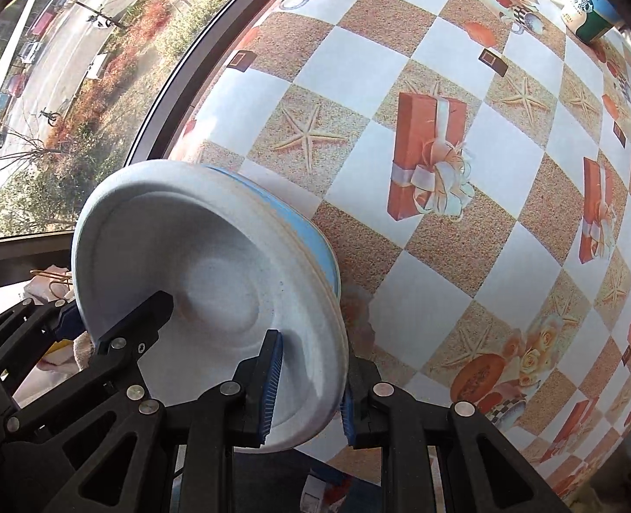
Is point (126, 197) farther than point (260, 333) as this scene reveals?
No

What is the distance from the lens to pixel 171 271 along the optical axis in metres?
0.13

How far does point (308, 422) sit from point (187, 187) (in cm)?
9.1

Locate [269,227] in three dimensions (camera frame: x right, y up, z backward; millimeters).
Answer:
(-12, 8, -71)

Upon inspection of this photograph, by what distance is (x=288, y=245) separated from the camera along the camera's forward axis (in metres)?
0.07

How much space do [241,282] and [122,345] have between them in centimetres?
6.8

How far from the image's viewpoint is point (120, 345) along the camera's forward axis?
0.298 feet

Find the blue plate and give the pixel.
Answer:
(318, 250)

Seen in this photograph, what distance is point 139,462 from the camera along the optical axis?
35 mm

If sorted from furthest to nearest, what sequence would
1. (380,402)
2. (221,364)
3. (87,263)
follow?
(221,364) → (87,263) → (380,402)

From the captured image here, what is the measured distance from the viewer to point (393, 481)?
0.04 metres

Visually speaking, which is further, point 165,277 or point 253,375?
point 165,277

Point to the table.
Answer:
[434,242]

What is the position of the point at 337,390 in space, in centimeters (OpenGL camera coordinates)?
(0.7, -4.3, -7.8)

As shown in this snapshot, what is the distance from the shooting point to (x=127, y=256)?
0.11 metres

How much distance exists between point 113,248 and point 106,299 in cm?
3.1

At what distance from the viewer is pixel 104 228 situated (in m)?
0.09

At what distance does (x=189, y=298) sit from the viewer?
0.451 ft
